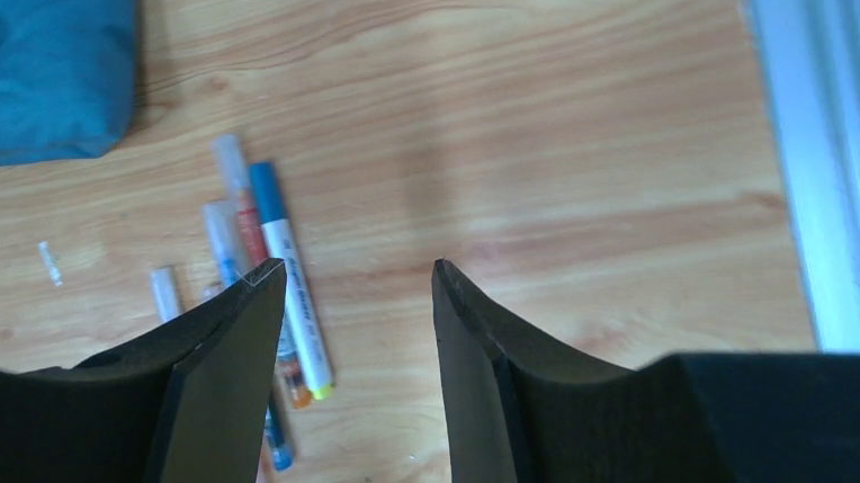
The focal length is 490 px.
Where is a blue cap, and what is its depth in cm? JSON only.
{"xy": [271, 209], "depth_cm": 24.2}
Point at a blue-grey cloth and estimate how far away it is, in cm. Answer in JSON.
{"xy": [23, 38], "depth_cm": 21.7}
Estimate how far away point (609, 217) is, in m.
0.236
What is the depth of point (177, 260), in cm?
25.7
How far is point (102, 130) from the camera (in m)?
0.214
